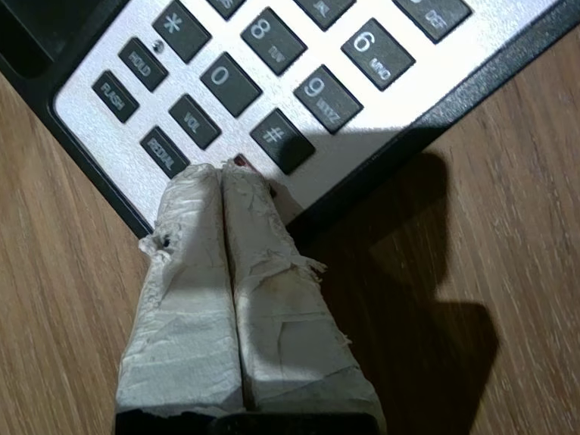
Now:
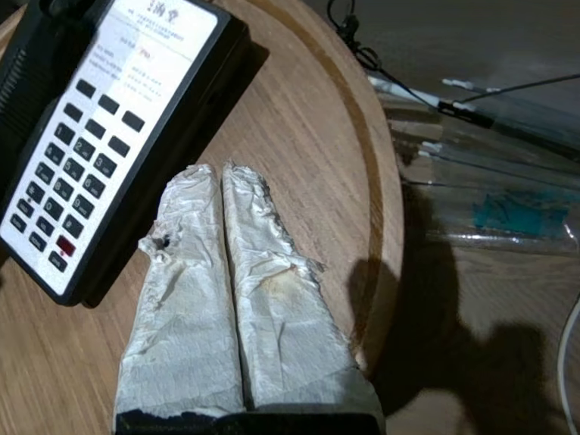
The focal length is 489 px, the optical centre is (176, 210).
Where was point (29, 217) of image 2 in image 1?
[150, 89]
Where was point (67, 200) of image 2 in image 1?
[279, 73]
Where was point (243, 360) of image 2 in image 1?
on the gripper
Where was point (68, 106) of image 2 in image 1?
out of view
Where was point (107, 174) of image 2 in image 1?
[439, 33]
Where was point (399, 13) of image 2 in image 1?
out of view
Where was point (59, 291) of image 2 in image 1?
hidden
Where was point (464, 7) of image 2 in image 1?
out of view
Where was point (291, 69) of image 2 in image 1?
out of view
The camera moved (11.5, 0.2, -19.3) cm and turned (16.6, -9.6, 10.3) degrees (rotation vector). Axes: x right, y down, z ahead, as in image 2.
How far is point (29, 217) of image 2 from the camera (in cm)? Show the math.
In image 1: (150, 89)
Lens distortion: small
Corrected for the turn = (150, 89) rotated by (-16.6, 9.6, -10.3) degrees = (224, 232)
Shift in x = 224 - 29 = 195 px
Pixels from centre = 224 - 176 = 48 px
Depth = (focal length × move right - pixels from centre × move ahead) / shift = (489 × 11.5 - 48 × (-19.3)) / 195 = (5623.5 - (-926.4)) / 195 = 6549.9 / 195 = 33.6 cm
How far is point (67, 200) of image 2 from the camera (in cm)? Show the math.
In image 1: (279, 73)
Lens distortion: small
Corrected for the turn = (279, 73) rotated by (-16.6, 9.6, -10.3) degrees = (348, 191)
Shift in x = 348 - 67 = 281 px
Pixels from centre = 348 - 176 = 172 px
Depth = (focal length × move right - pixels from centre × move ahead) / shift = (489 × 11.5 - 172 × (-19.3)) / 281 = (5623.5 - (-3319.6)) / 281 = 8943.1 / 281 = 31.8 cm
